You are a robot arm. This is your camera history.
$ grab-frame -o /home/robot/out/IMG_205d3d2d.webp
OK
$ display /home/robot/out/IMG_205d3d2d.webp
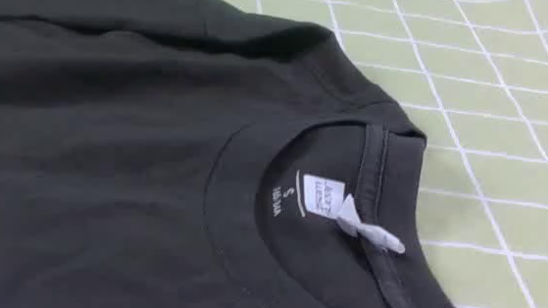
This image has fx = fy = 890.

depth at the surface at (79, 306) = 31.7 centimetres
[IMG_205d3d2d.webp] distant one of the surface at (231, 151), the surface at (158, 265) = The surface at (231, 151)
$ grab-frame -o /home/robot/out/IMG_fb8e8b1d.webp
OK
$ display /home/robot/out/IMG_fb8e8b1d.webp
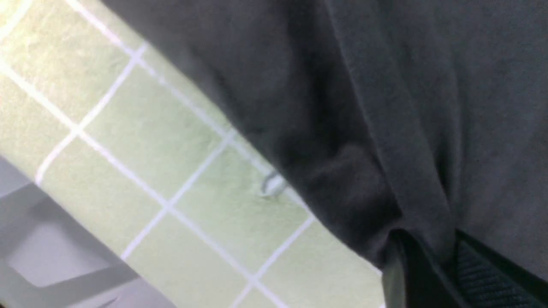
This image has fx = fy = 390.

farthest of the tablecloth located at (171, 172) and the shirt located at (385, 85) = The tablecloth
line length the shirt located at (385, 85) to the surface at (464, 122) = 3.4 centimetres
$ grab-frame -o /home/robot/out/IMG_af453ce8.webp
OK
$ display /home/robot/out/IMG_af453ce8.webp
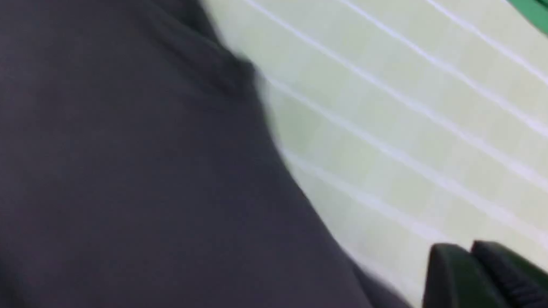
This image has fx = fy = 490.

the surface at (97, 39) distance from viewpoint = 27.7 centimetres
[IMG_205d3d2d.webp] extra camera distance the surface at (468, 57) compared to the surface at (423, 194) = 13.2 centimetres
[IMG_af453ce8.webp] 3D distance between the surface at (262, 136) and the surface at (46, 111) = 12.0 centimetres
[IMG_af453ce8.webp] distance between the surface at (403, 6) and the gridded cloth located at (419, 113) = 7.4 centimetres
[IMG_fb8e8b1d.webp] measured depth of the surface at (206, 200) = 16.8 centimetres
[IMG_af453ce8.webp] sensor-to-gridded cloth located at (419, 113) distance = 32.4 centimetres
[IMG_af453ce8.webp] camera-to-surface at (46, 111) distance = 26.6 centimetres
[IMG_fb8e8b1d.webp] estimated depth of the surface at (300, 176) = 15.6 centimetres
